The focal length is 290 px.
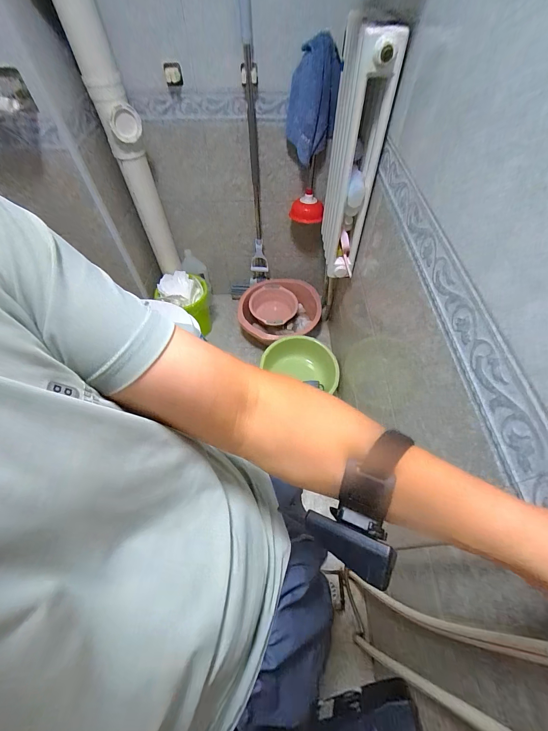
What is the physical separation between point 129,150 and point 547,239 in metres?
1.455

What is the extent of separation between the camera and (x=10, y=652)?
12.7 cm

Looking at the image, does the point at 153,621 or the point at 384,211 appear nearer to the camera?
the point at 153,621

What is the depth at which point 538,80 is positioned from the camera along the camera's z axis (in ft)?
1.084

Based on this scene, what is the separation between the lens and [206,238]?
171.6cm

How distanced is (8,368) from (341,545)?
23.9 cm

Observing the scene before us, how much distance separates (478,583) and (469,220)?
0.550m

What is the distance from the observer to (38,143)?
1014 mm

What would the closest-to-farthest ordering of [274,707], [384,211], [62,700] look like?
[62,700] → [274,707] → [384,211]

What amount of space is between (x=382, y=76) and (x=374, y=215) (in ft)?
1.100

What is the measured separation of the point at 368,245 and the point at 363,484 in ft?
3.419

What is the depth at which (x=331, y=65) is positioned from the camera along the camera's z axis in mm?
1228

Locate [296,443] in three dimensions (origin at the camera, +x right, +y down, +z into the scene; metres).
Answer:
(0.018, 0.061, 0.229)

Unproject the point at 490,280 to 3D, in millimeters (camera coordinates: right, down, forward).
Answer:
(308, -121, 417)

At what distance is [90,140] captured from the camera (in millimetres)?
1146

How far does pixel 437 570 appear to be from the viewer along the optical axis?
0.535 m

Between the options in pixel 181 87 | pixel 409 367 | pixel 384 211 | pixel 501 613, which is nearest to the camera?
pixel 501 613

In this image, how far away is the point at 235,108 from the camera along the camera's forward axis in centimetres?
142.0

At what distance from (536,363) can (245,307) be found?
1.333m

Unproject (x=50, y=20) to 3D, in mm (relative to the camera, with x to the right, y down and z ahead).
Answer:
(-678, -1045, 888)

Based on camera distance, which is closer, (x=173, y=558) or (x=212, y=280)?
(x=173, y=558)

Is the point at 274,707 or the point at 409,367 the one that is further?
the point at 409,367

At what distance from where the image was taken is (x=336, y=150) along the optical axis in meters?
1.126
